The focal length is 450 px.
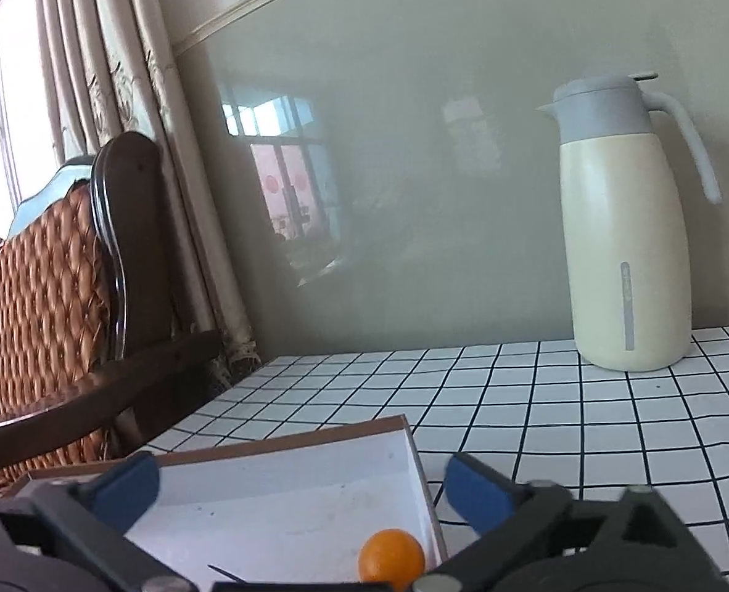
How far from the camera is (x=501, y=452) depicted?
316 millimetres

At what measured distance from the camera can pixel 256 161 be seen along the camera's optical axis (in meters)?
0.658

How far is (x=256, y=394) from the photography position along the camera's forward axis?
0.541 meters

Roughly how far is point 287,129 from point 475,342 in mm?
390

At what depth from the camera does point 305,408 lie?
472 millimetres

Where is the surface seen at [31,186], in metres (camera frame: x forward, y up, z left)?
(1.085, 0.360, 0.967)

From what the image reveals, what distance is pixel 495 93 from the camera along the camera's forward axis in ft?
1.651

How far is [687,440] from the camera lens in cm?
26.0

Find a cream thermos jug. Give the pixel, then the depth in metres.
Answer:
(623,226), 0.360 metres

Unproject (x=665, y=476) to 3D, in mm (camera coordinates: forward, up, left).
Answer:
(234, -107, -199)

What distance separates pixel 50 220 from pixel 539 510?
811 mm

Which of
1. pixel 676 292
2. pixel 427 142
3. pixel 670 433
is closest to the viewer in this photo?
pixel 670 433

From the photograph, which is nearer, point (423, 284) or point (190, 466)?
point (190, 466)

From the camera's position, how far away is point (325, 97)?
0.592m

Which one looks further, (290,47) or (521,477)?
(290,47)

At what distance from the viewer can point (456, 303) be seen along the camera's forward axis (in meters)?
0.584

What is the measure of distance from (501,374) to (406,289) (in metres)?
0.199

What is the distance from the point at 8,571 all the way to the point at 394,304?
585 mm
